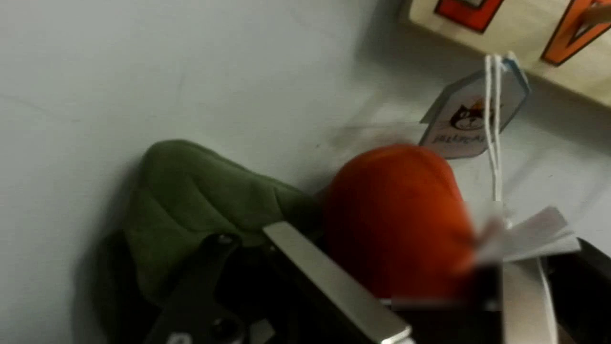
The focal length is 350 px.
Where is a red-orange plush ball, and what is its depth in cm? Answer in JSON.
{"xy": [414, 249], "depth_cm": 10.9}
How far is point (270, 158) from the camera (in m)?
0.152
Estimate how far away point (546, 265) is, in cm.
11.2
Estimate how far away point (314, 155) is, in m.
0.154
